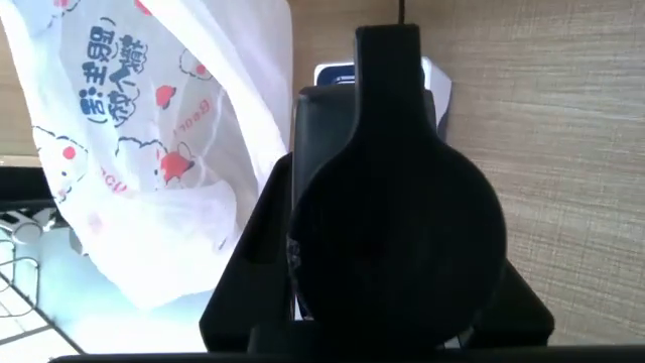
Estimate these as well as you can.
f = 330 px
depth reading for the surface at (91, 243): 30.6 centimeters
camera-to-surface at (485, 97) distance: 26.3 centimeters
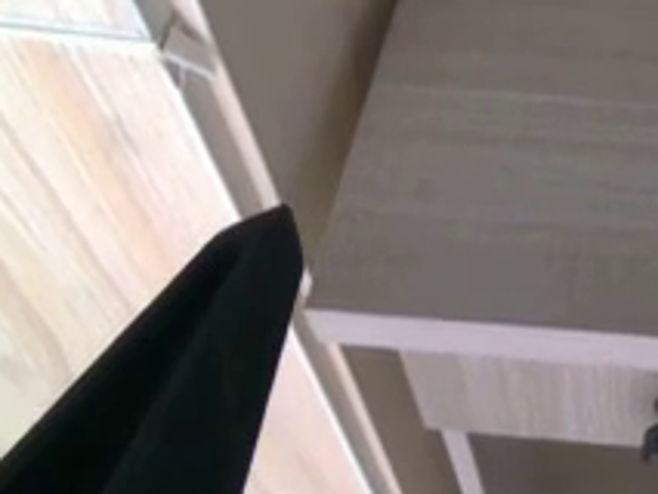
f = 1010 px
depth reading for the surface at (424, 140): 48.8 centimeters
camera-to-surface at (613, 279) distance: 42.2 centimeters
